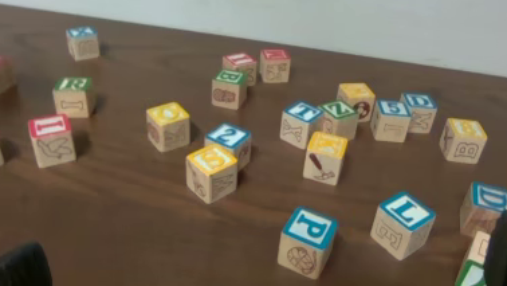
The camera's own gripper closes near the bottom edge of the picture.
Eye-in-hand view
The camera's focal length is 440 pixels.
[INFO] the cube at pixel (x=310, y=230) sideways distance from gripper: Right 29 millimetres
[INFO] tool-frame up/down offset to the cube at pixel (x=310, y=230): Down 112 millimetres
